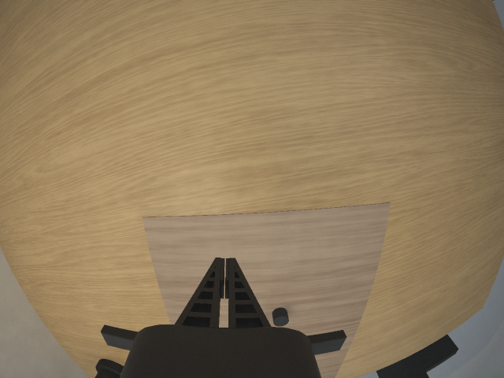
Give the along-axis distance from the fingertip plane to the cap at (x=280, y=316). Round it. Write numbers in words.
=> Six centimetres.
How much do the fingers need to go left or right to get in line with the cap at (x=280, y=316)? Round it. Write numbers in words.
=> Seven centimetres to the right.
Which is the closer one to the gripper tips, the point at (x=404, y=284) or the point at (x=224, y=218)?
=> The point at (x=224, y=218).
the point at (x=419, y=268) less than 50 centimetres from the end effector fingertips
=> Yep.
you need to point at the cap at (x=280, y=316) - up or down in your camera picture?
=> Down.
